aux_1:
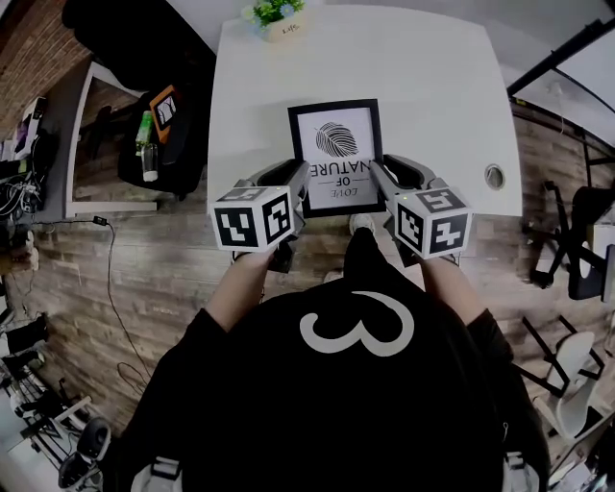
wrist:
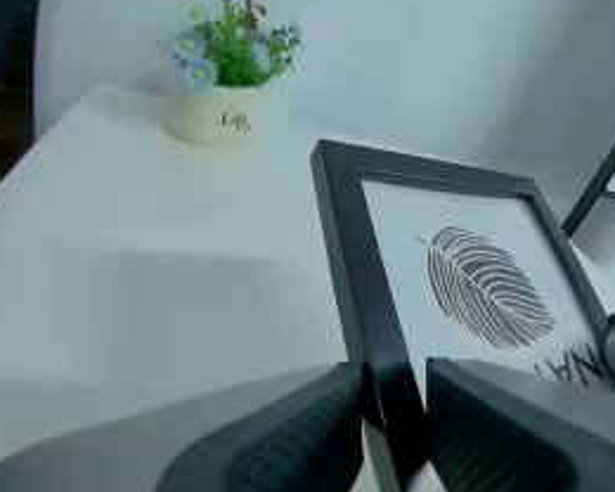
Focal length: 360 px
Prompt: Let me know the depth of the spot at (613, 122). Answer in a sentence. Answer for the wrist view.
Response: It's roughly 32.9 inches from the lens.

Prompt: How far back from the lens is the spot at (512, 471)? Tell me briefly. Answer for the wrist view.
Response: Approximately 2.6 inches.

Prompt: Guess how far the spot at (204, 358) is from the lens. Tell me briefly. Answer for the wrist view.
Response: Roughly 9.2 inches.

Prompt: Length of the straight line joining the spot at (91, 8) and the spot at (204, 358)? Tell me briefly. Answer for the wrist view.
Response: roughly 20.3 inches

